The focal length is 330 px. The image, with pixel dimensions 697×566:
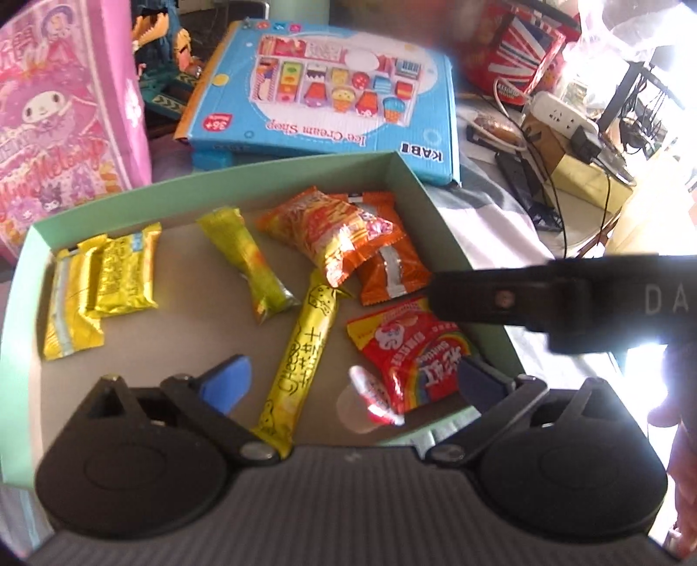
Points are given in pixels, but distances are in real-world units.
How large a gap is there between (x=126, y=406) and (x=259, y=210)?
0.254 meters

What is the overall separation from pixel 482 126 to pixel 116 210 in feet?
1.884

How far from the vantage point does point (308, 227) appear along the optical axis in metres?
0.238

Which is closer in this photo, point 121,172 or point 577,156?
point 121,172

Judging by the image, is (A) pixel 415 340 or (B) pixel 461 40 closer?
(A) pixel 415 340

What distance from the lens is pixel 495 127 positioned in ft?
1.678

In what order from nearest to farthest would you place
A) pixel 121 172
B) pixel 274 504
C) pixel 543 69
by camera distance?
pixel 274 504 < pixel 121 172 < pixel 543 69

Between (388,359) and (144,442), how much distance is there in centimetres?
17.9

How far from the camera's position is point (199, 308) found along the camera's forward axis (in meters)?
0.237

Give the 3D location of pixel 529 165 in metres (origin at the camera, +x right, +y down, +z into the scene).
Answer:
(0.323, -0.208, 0.498)

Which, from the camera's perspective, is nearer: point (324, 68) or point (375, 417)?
point (375, 417)

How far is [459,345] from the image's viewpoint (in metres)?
0.225

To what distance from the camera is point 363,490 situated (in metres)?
0.050

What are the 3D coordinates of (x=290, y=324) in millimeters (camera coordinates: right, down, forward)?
(-46, 34, 241)

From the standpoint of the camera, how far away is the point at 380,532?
0.130ft

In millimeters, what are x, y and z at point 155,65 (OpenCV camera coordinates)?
(-324, -356, 373)

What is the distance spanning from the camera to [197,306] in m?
0.237

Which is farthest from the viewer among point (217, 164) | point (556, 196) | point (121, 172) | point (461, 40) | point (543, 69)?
point (461, 40)

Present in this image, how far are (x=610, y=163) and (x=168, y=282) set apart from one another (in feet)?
2.405

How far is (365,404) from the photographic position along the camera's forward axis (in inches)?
7.28

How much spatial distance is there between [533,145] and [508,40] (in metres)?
0.231

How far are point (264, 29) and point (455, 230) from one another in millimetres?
379

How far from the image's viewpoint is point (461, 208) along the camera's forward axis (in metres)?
0.348
